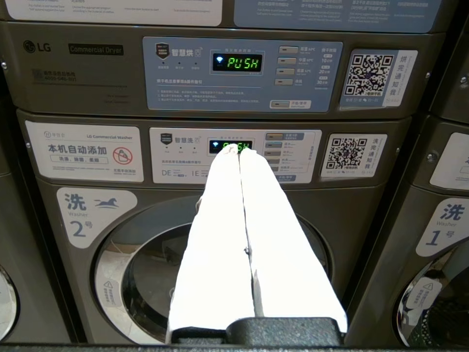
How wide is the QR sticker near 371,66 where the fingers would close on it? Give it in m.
Around 0.063 m across.
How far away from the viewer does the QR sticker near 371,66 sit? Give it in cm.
The camera is 47.1 cm from the QR sticker near 371,66.
